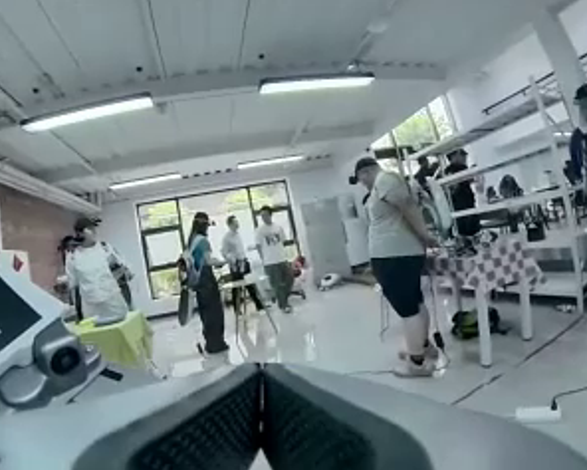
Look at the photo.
**Question:** need distance the point at (x=425, y=375) to the point at (x=338, y=191)
(Unit: m)
**Answer:** About 3.94 m.

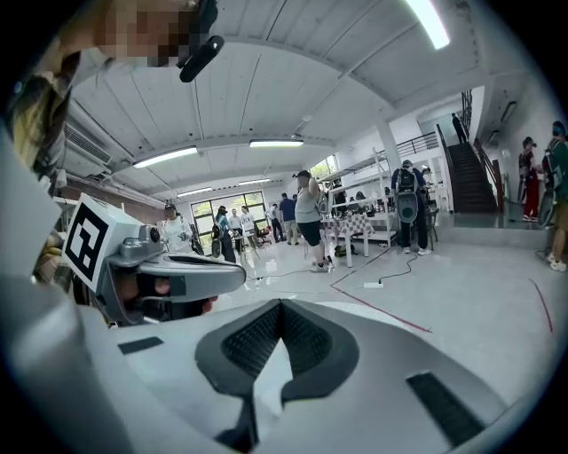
**Question:** need distance the point at (x=351, y=222) to the point at (x=254, y=185)
(Unit: m)
**Answer:** About 3.94 m.

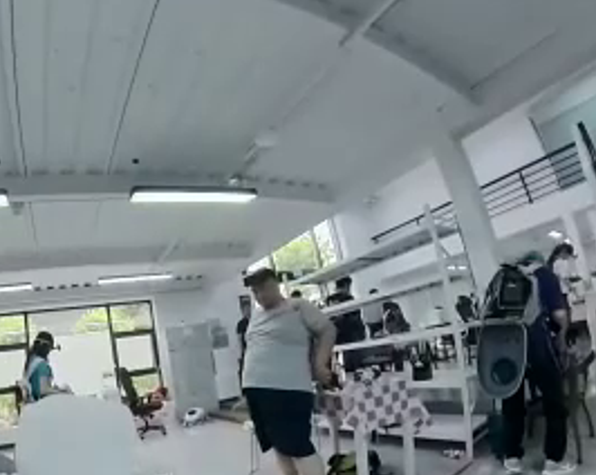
**Question:** need distance the point at (x=7, y=350) to the point at (x=339, y=43)
(Unit: m)
**Answer:** About 5.18 m.

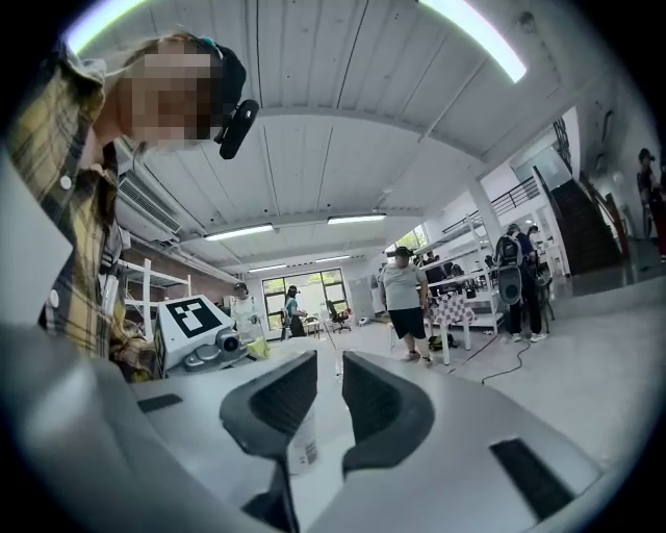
**Question:** need distance the point at (x=393, y=216) to the point at (x=461, y=351)
(Unit: m)
**Answer:** About 2.89 m.

